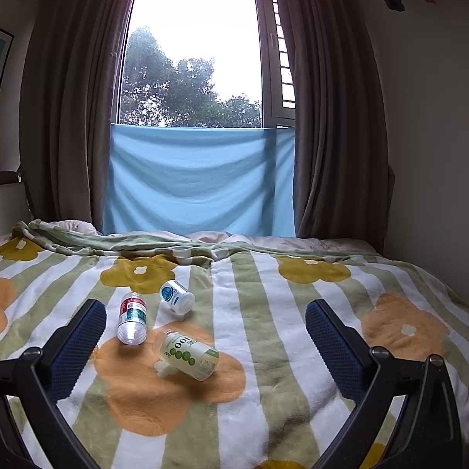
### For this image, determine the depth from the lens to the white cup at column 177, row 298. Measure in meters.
That's 0.530 meters.

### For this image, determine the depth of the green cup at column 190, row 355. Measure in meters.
That's 0.331 meters.

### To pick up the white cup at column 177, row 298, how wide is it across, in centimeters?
5.7 centimeters

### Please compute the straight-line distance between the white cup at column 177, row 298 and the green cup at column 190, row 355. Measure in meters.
Estimated: 0.207 meters.

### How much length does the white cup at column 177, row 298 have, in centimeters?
Approximately 9.0 centimeters.

